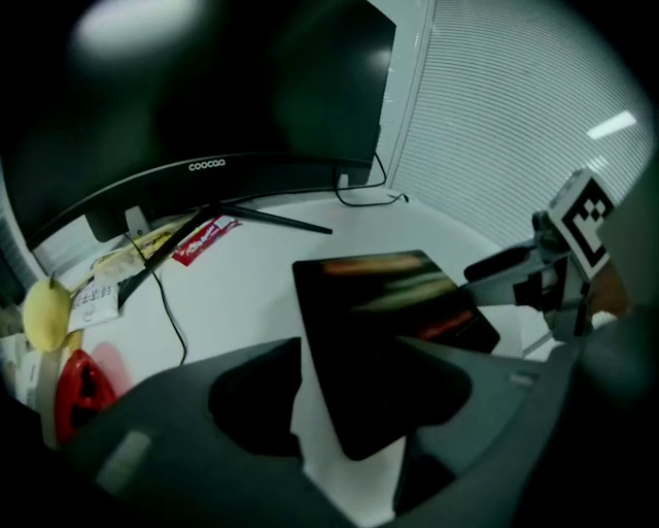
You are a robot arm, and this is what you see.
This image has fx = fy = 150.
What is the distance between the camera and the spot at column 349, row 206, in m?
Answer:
0.404m
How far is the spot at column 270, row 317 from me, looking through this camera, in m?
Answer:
0.140m
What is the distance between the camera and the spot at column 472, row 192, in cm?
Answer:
50.6cm
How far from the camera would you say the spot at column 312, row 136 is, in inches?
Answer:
9.6in
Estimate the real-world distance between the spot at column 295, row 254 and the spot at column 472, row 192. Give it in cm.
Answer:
77.4cm
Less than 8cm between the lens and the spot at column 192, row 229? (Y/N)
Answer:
N
